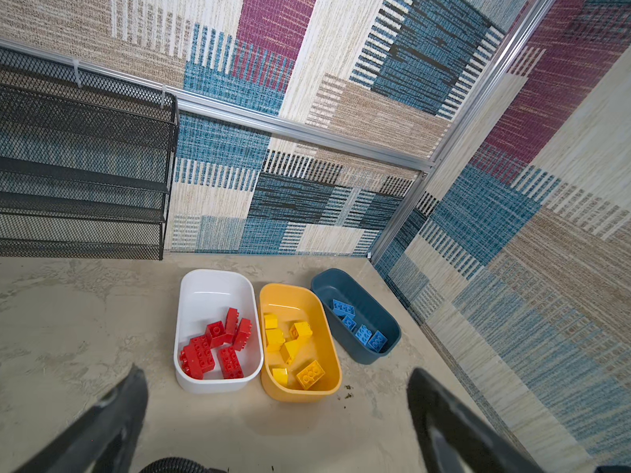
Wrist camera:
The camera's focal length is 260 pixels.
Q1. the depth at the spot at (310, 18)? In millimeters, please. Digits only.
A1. 511

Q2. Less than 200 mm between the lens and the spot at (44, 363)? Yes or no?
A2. no

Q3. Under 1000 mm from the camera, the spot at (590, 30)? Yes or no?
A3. yes

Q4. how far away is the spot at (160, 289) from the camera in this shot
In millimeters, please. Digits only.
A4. 575

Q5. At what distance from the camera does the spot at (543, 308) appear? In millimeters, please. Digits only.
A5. 706

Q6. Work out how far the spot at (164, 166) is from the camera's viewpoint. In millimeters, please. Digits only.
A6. 531

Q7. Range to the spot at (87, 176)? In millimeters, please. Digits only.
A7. 471

